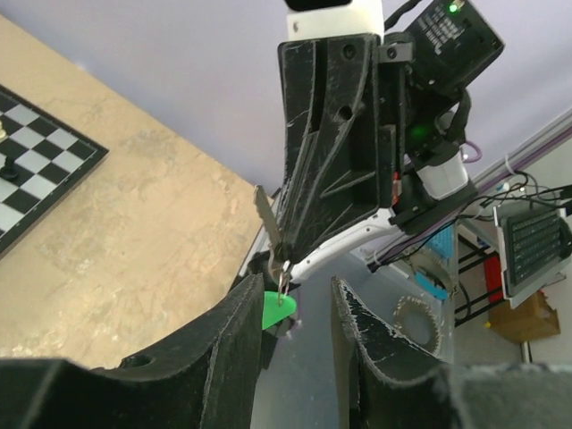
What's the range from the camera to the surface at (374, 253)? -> 97.1 cm
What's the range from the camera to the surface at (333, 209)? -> 21.3 cm
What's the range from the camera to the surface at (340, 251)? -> 61.7 cm
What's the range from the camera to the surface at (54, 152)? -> 69.8 cm
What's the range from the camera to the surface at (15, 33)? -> 81.8 cm
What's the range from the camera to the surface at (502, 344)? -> 250.3 cm
